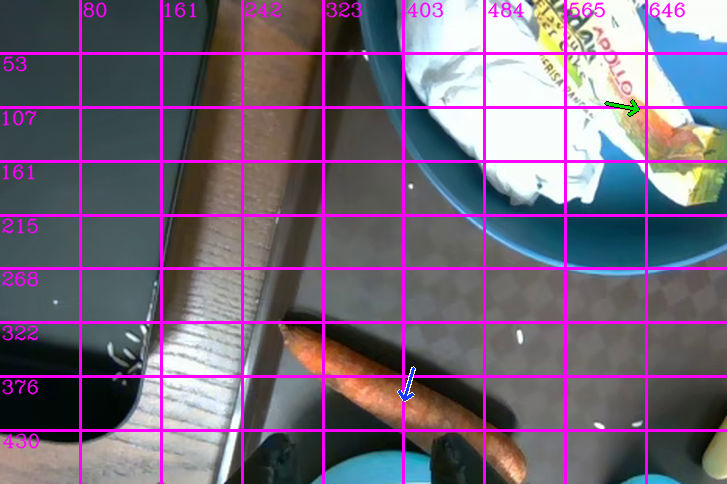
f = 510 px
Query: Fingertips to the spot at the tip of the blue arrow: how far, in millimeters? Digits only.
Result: 125
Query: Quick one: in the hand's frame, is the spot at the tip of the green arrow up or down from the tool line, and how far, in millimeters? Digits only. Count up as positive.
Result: 44
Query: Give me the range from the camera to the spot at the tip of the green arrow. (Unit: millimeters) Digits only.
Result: 209
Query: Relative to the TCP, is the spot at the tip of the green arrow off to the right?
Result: yes
